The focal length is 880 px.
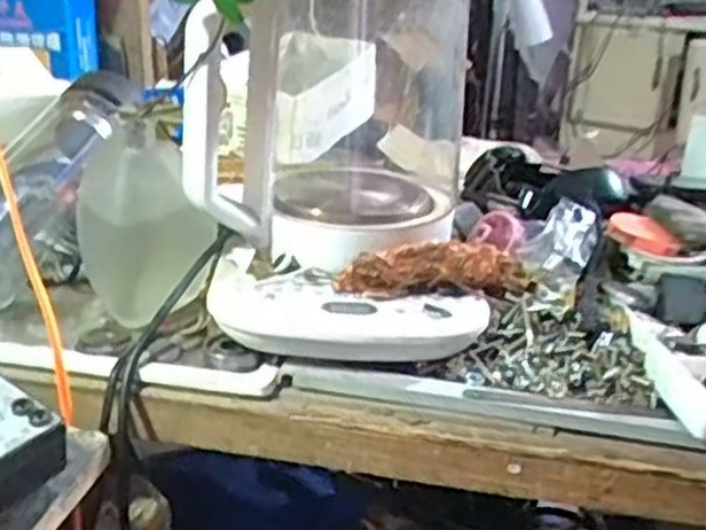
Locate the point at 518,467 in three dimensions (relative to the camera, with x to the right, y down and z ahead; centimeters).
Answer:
(8.7, 10.6, 46.5)

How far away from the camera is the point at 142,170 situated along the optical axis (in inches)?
21.60

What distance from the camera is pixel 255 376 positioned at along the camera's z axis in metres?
0.503

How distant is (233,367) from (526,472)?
0.172m

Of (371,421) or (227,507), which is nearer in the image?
(371,421)

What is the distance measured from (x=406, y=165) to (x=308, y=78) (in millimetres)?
191

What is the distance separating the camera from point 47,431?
0.415 m

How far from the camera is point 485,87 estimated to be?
2435 mm

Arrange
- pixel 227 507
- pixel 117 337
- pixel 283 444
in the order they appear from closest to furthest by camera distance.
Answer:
pixel 283 444, pixel 117 337, pixel 227 507

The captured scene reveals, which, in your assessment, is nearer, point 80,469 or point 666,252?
point 80,469

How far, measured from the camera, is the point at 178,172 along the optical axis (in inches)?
21.46

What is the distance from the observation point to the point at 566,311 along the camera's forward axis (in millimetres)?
540

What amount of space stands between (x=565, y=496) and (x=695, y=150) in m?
0.338

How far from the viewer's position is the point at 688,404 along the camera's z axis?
0.460 metres

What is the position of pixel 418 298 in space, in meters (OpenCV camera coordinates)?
(0.039, 0.020, 0.527)

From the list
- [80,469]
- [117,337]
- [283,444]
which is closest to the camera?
[80,469]

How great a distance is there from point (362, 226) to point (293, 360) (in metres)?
0.105

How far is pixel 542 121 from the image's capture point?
2824 mm

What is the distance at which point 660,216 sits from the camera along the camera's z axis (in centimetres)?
58.6

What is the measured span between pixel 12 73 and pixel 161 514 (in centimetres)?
37.1

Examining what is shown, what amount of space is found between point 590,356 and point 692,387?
0.216 ft

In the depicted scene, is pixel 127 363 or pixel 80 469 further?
pixel 127 363

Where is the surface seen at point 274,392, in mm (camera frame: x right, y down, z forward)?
(-44, 72, 495)
